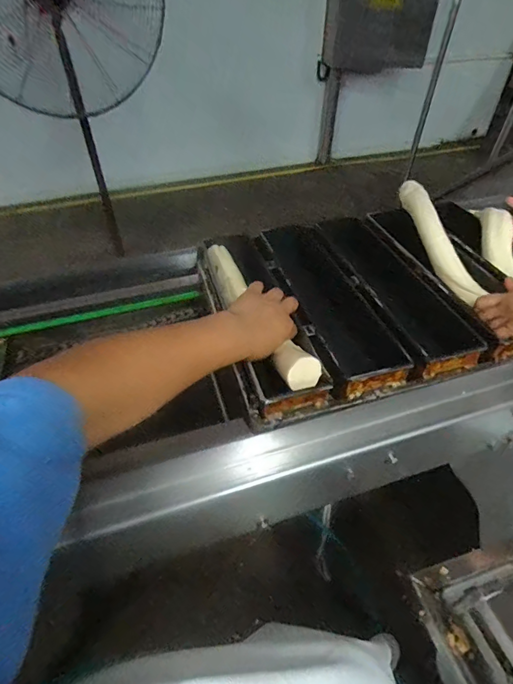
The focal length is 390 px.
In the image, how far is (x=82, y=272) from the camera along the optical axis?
66.4 centimetres

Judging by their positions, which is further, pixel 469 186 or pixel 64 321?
pixel 469 186

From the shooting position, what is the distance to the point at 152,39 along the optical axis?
68.01 inches

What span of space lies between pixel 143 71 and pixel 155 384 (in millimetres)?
2054

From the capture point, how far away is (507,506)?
2.274 ft

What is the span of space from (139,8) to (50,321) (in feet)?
5.259

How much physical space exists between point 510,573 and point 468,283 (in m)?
0.424

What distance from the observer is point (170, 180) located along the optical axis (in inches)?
102.14

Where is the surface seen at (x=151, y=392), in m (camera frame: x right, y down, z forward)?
(-0.093, 0.045, 0.345)

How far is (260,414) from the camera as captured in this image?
0.474 m

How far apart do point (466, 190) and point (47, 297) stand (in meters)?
1.648

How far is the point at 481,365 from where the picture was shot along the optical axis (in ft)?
1.741

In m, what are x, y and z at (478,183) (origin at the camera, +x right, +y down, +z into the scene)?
(0.908, -0.649, 1.590)

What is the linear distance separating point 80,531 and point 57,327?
1.337 ft

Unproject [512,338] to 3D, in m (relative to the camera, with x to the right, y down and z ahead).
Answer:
(0.342, -0.004, 0.520)

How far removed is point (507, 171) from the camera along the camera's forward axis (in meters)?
1.489

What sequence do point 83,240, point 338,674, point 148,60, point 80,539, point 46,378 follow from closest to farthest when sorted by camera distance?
point 46,378 < point 80,539 < point 338,674 < point 83,240 < point 148,60

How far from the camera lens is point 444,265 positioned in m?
0.650

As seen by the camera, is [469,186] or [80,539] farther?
[469,186]

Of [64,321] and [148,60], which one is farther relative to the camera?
[148,60]

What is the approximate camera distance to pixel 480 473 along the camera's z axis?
0.728 meters

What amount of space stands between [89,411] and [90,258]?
0.449 meters

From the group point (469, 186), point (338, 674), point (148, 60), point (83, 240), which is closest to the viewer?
point (338, 674)
